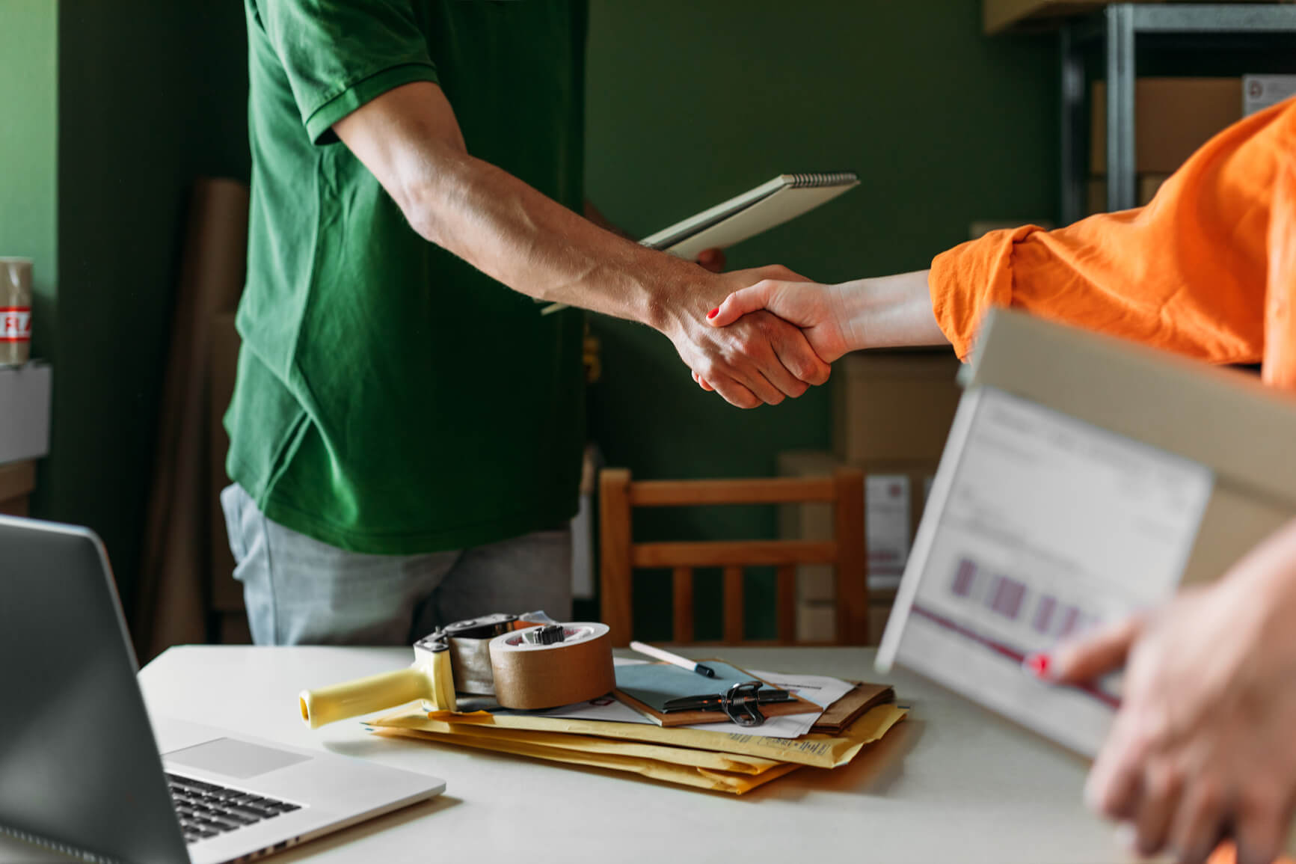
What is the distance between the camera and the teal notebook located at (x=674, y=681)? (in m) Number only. 1.38
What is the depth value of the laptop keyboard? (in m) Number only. 1.19
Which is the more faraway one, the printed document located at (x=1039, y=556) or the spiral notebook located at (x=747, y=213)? spiral notebook
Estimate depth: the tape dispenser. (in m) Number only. 1.38
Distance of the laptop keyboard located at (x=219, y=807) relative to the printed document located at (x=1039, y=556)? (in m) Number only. 0.59
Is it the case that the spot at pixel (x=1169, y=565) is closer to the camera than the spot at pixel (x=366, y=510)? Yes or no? Yes.
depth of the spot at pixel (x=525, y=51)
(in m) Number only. 1.73
